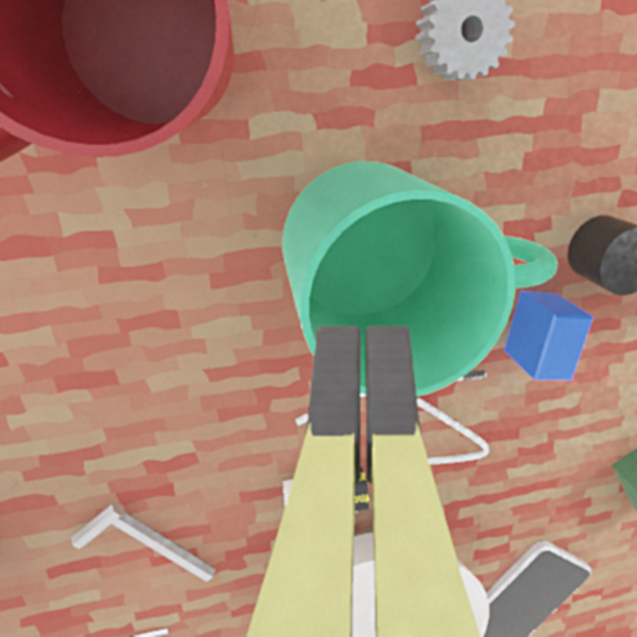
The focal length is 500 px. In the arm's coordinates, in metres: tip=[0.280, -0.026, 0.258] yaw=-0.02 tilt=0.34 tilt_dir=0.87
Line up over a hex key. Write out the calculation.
Hex key: pixel (145, 536)
Spot straight below the gripper: (290, 198)
Gap right in the image ≈ -0.099 m
Gap up in the image ≈ -0.195 m
Image right, in the arm's axes = (cos(yaw), sin(yaw)) = (cos(-0.02), sin(-0.02)) = (1.000, -0.020)
Image up, in the arm's axes = (-sin(yaw), cos(yaw)) = (0.020, 1.000)
Move = gap right × image right + gap up × image up = -0.099 × (1.000, -0.020) + (-0.195) × (0.020, 1.000) = (-0.103, -0.193) m
Target = tip + move = (0.280, -0.026) + (-0.103, -0.193) = (0.177, -0.219) m
Distance to move = √((-0.103)² + (-0.193)²) = 0.219 m
Lined up to begin with (within 0.02 m)? 0.219 ≥ 0.02, so no
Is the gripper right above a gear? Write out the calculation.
Gear: pixel (478, 28)
Spot straight below the gripper: (290, 198)
Gap right in the image ≈ 0.088 m
Gap up in the image ≈ 0.075 m
Image right, in the arm's axes = (cos(yaw), sin(yaw)) = (cos(-0.02), sin(-0.02)) = (1.000, -0.020)
Image up, in the arm's axes = (-sin(yaw), cos(yaw)) = (0.020, 1.000)
Move = gap right × image right + gap up × image up = 0.088 × (1.000, -0.020) + 0.075 × (0.020, 1.000) = (0.089, 0.073) m
Target = tip + move = (0.280, -0.026) + (0.089, 0.073) = (0.369, 0.047) m
Distance to move = √(0.089² + 0.073²) = 0.115 m
Lined up (within 0.02 m)? 0.115 ≥ 0.02, so no
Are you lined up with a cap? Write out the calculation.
Cap: pixel (615, 254)
Spot straight below the gripper: (290, 198)
Gap right in the image ≈ 0.168 m
Gap up in the image ≈ -0.032 m
Image right, in the arm's axes = (cos(yaw), sin(yaw)) = (cos(-0.02), sin(-0.02)) = (1.000, -0.020)
Image up, in the arm's axes = (-sin(yaw), cos(yaw)) = (0.020, 1.000)
Move = gap right × image right + gap up × image up = 0.168 × (1.000, -0.020) + (-0.032) × (0.020, 1.000) = (0.167, -0.035) m
Target = tip + move = (0.280, -0.026) + (0.167, -0.035) = (0.447, -0.061) m
Distance to move = √(0.167² + (-0.035)²) = 0.171 m
Lined up (within 0.02 m)? 0.171 ≥ 0.02, so no
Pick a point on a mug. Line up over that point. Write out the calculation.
Mug: pixel (405, 267)
Spot straight below the gripper: (290, 198)
Gap right in the image ≈ 0.059 m
Gap up in the image ≈ -0.039 m
Image right, in the arm's axes = (cos(yaw), sin(yaw)) = (cos(-0.02), sin(-0.02)) = (1.000, -0.020)
Image up, in the arm's axes = (-sin(yaw), cos(yaw)) = (0.020, 1.000)
Move = gap right × image right + gap up × image up = 0.059 × (1.000, -0.020) + (-0.039) × (0.020, 1.000) = (0.058, -0.040) m
Target = tip + move = (0.280, -0.026) + (0.058, -0.040) = (0.338, -0.066) m
Distance to move = √(0.058² + (-0.040)²) = 0.070 m
Lined up to begin with (within 0.02 m)? 0.070 ≥ 0.02, so no
